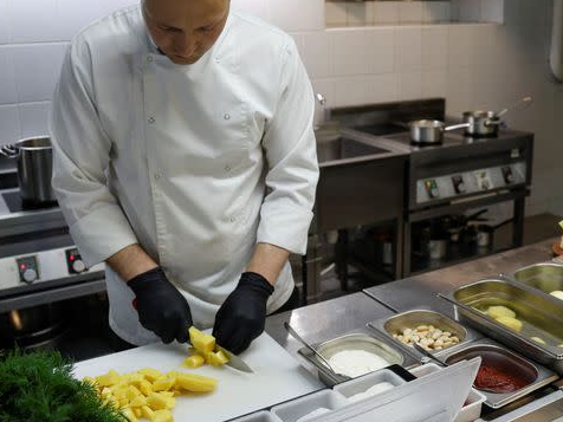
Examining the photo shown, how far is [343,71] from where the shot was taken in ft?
11.8

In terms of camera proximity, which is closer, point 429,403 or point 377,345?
point 429,403

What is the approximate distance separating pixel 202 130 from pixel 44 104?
1.54 m

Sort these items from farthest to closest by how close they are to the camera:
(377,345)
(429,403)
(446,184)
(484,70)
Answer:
(484,70), (446,184), (377,345), (429,403)

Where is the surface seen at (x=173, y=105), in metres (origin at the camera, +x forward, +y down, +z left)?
(1.63, -0.25, 0.25)

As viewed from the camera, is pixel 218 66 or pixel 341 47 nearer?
pixel 218 66

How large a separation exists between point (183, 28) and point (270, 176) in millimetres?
500

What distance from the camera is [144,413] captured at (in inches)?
48.6

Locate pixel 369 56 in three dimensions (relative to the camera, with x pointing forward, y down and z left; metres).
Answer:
(3.66, -0.83, -0.47)

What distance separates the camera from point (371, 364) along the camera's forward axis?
4.50 feet

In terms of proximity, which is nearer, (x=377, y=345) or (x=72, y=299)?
(x=377, y=345)

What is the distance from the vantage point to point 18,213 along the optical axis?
2.37 m

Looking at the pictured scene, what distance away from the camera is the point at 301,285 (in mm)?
3081

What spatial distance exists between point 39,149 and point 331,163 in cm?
115

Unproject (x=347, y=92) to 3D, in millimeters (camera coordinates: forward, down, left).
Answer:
(3641, -625, -347)

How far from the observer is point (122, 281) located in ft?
5.87

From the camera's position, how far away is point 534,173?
4512mm

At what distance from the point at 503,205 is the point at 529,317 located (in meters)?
2.84

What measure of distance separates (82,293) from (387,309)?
1261 millimetres

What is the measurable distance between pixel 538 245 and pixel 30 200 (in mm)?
1675

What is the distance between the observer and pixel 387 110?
3.76m

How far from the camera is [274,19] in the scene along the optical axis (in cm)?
333

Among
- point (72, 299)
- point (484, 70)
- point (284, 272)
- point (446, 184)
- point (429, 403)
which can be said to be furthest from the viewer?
point (484, 70)
